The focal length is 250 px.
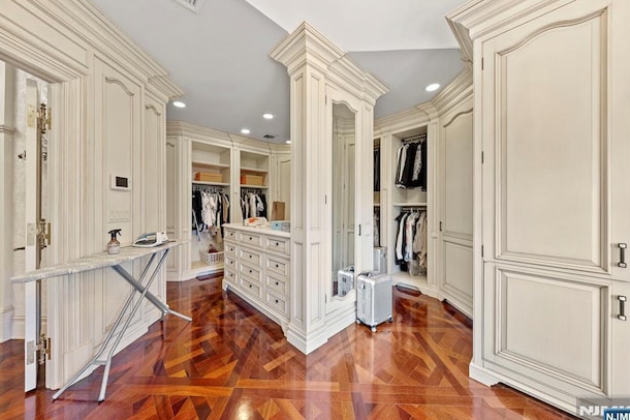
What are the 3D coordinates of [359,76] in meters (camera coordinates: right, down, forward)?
(0.44, -1.33, 2.43)

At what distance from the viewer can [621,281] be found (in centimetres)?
129

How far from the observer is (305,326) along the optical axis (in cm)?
207

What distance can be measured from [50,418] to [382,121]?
13.9ft

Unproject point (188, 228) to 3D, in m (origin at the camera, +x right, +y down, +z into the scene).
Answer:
(-2.09, 0.30, 4.05)

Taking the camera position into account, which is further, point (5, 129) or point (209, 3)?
point (5, 129)

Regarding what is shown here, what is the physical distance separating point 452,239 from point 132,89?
3.68m

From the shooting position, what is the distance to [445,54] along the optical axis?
6.95 ft

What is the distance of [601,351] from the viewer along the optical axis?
1353 mm

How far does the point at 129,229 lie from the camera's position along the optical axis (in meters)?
2.16

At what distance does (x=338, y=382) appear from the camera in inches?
67.8

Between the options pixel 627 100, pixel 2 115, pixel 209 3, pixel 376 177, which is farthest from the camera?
pixel 376 177

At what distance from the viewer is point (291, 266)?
7.24 ft

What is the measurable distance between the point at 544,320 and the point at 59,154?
10.7 feet

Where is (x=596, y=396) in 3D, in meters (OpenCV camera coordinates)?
(1.52, 1.01, 1.38)

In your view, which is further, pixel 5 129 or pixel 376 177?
pixel 376 177

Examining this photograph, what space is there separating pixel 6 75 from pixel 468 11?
11.9ft

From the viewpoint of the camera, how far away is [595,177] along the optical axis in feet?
4.35

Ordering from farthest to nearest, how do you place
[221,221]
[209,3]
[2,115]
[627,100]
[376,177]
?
[221,221] → [376,177] → [2,115] → [209,3] → [627,100]

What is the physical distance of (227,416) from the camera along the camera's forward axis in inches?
56.7

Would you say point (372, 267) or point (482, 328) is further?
point (372, 267)

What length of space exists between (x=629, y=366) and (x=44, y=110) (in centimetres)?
374

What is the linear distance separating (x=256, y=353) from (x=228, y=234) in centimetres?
178
